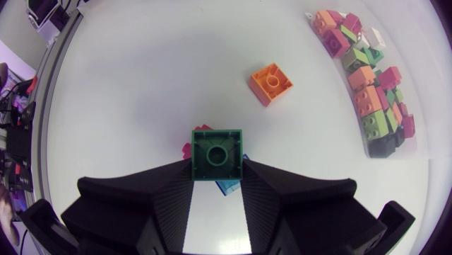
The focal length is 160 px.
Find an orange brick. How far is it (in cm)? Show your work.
Position in the image: (269, 83)
Edges: (259, 70), (279, 96)
Size in pixels = sqrt((279 - 259)^2 + (96 - 70)^2) = 33 px
Physical size: about 3.3 cm
Distance from the camera = focal length * physical size / size in pixels = 160 * 3.3 / 33 = 16.0 cm
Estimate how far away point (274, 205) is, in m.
0.045
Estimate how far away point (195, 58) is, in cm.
18.0
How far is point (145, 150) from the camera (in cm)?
15.1
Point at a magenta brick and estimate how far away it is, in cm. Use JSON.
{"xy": [336, 44], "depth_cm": 15.8}
